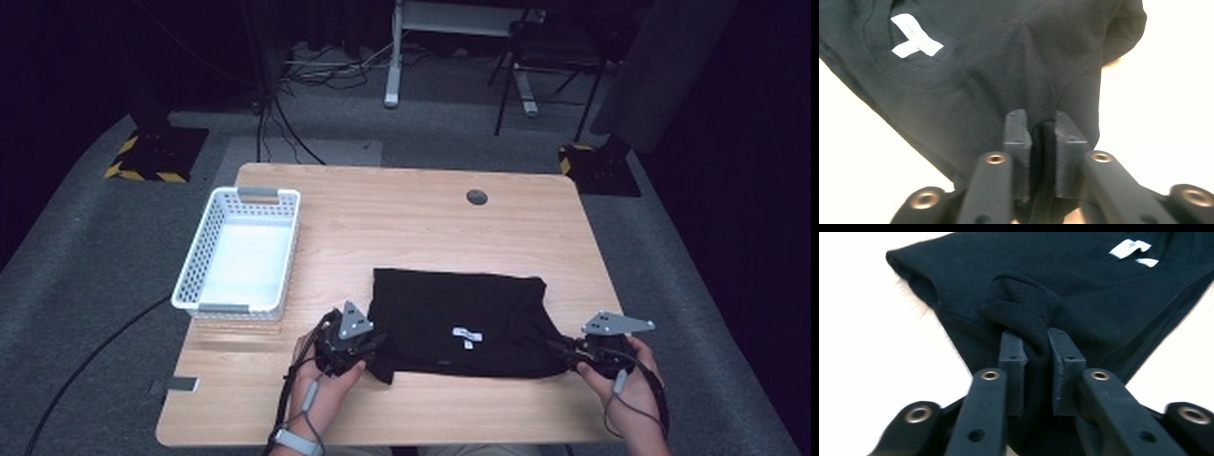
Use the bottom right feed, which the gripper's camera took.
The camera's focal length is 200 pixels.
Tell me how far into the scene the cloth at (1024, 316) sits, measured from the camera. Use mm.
107 millimeters

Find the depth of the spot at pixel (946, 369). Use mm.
127 millimeters

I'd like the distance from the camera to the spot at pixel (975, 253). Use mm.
179 millimeters

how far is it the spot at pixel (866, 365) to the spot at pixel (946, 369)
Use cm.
5.5 centimeters

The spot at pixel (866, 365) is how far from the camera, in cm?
13.3 centimeters

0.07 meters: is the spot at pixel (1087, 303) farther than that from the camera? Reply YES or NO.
YES

